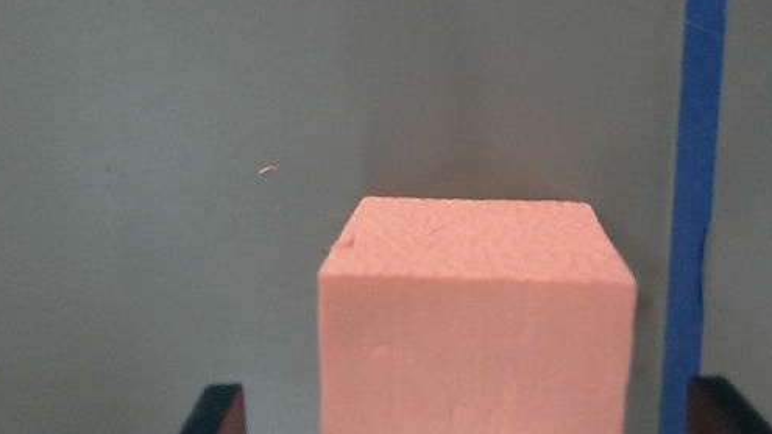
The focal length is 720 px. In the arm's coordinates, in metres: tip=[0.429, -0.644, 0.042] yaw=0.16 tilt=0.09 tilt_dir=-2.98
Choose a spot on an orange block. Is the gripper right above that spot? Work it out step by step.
Orange block: pixel (478, 317)
Spot straight below the gripper: (462, 400)
Gap right in the image ~ 0.003 m
Gap up in the image ~ 0.026 m
Image right, in the arm's axes = (cos(yaw), sin(yaw)) = (cos(0.16), sin(0.16)) = (0.987, 0.159)
Image up, in the arm's axes = (-sin(yaw), cos(yaw)) = (-0.159, 0.987)
Move = gap right * image right + gap up * image up = 0.003 * (0.987, 0.159) + 0.026 * (-0.159, 0.987) = (-0.001, 0.026) m
New position = tip + move = (0.429, -0.644) + (-0.001, 0.026) = (0.428, -0.618) m
Distance to move = sqrt((-0.001)**2 + 0.026**2) = 0.026 m
Lined up (within 0.02 m)? 0.026 >= 0.02, so no
